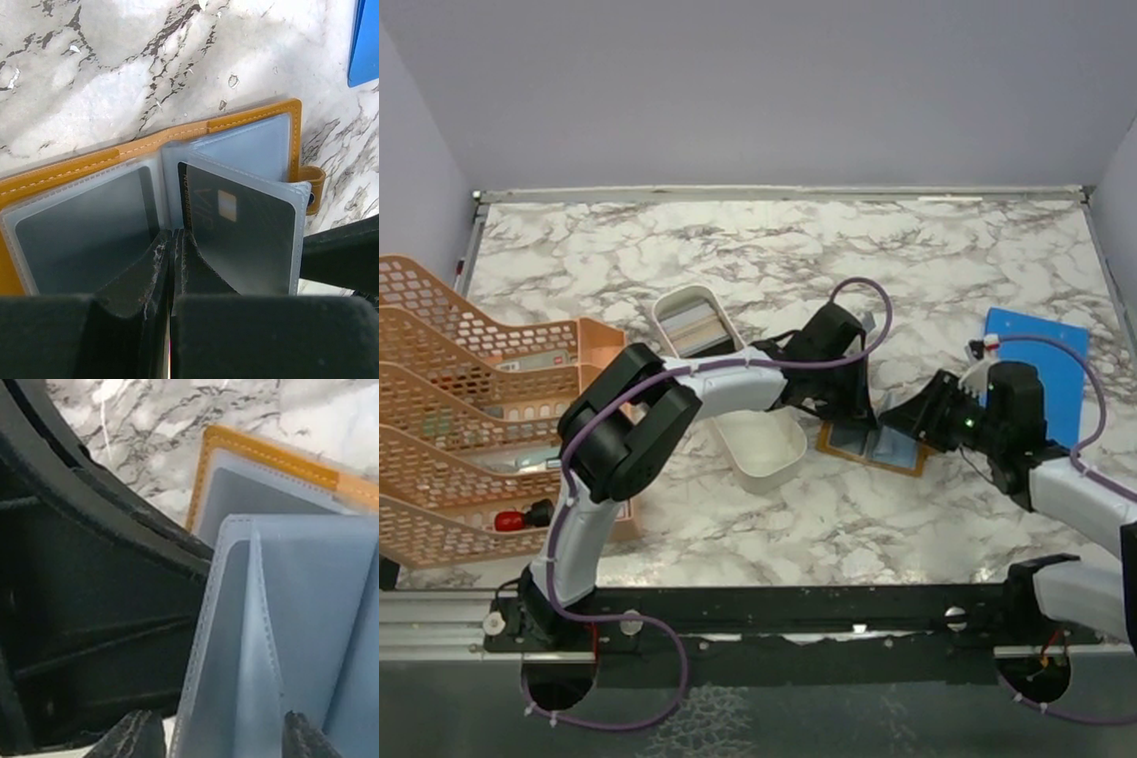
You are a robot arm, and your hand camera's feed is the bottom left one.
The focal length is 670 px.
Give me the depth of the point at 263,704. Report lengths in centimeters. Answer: I'd say 14.9 centimeters.
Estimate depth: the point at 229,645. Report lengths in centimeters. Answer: 14.4 centimeters.
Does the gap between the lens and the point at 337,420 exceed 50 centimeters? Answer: no
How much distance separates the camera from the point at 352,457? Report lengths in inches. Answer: The depth is 7.4 inches.
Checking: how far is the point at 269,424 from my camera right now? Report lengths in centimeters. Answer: Approximately 21.4 centimeters.
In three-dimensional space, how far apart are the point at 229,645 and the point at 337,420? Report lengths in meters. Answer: My estimate is 0.082 meters.
